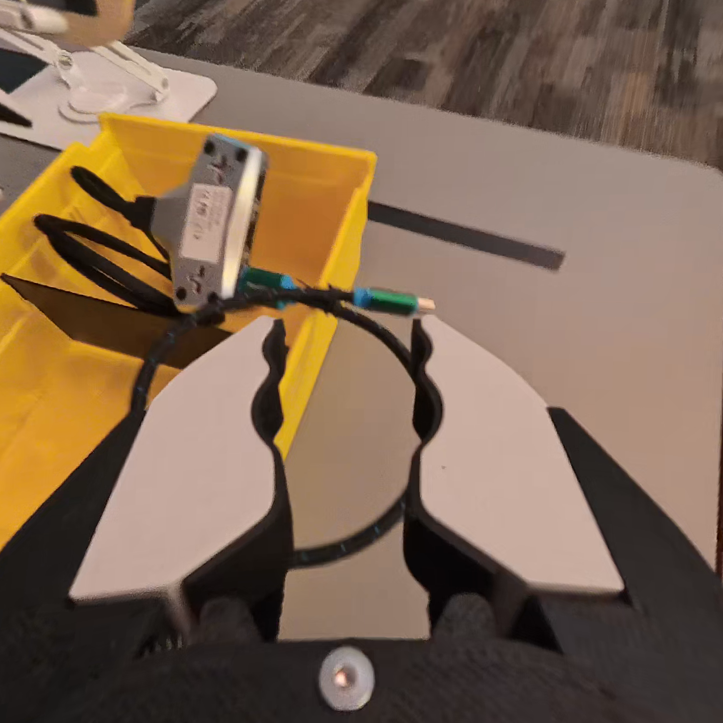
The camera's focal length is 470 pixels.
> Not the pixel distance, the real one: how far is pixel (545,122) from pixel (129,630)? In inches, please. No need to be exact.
76
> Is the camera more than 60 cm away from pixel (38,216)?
no
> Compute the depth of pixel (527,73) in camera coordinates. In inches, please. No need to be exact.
71
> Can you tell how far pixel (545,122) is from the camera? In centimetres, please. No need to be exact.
164
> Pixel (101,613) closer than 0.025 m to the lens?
no
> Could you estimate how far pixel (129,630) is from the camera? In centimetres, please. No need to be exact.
6
